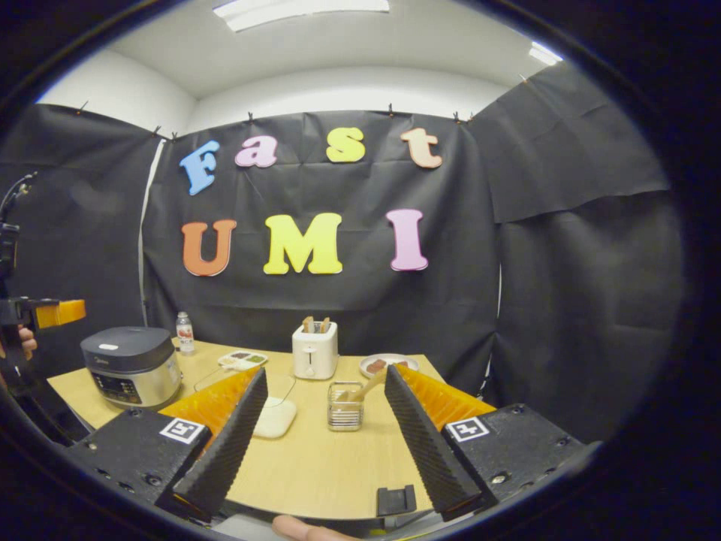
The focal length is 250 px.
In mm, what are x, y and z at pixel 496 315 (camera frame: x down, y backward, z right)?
(234, -1021, 669)

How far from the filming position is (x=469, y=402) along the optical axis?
0.092 metres

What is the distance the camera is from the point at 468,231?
1.046 metres

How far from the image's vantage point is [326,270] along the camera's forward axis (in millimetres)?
1036

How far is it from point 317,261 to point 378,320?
395 millimetres

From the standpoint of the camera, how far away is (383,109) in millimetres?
1165

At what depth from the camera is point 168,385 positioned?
0.376m

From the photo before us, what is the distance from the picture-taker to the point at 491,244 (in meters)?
1.036

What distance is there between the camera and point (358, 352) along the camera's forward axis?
3.318ft

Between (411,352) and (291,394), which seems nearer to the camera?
(291,394)

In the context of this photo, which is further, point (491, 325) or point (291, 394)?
point (491, 325)

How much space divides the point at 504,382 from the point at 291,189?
4.717 ft

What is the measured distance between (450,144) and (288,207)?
94.6cm

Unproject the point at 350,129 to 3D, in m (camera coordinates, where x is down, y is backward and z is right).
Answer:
(-0.870, -1.114, -0.021)

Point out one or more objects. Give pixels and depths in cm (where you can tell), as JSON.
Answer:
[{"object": "clear chopstick holder", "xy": [344, 406]}, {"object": "light wooden spoon", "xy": [368, 386], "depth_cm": 41.8}]

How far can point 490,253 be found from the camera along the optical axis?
1.035 metres

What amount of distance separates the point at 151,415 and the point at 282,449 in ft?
1.430

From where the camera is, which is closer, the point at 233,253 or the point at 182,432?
the point at 182,432
